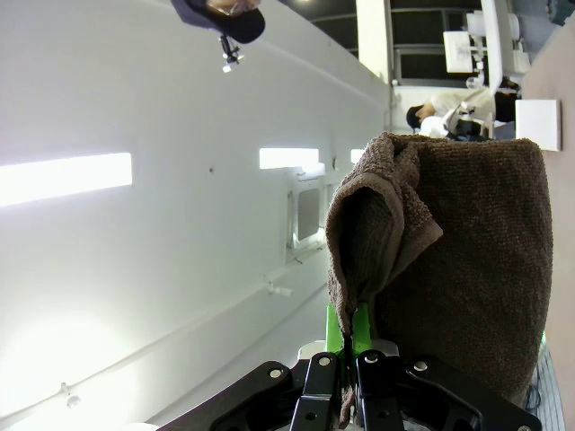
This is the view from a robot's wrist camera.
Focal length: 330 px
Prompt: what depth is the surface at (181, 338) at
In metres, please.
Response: 2.016m

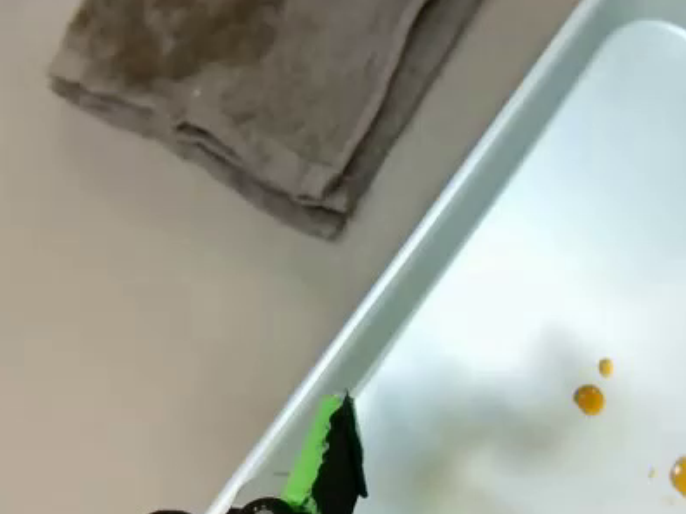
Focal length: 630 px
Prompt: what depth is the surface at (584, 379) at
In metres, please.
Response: 0.235m

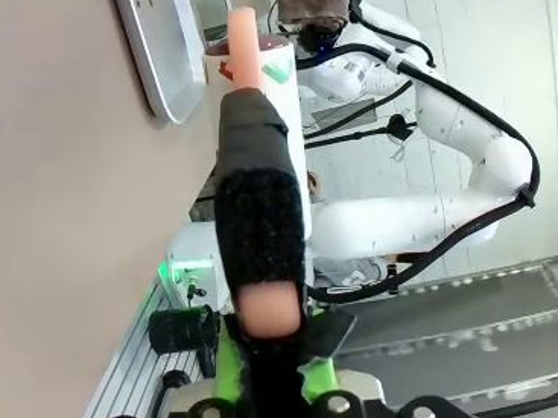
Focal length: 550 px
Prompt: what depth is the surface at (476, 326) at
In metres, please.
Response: 4.018m

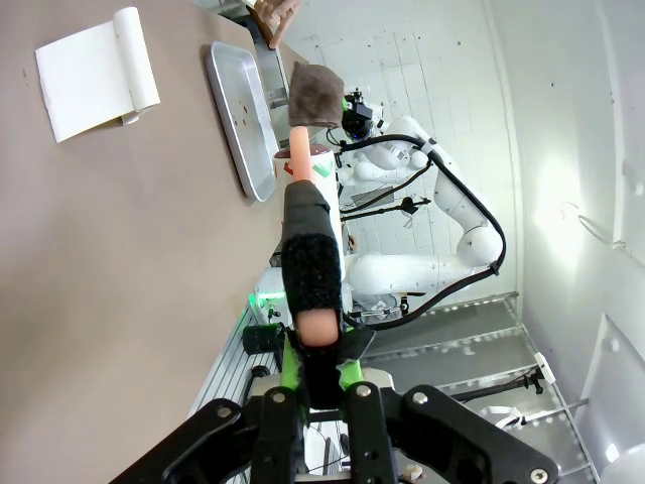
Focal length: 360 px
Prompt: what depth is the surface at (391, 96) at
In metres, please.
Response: 3.568m

